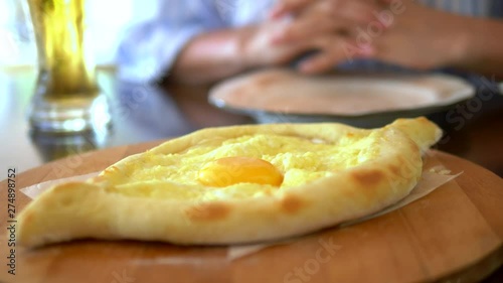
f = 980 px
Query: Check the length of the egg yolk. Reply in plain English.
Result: Probably 4.5 cm.
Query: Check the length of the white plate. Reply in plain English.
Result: Probably 22.5 cm.
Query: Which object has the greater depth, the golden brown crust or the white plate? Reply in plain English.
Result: My answer is the white plate.
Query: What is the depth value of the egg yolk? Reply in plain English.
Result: Approximately 53.7 cm.
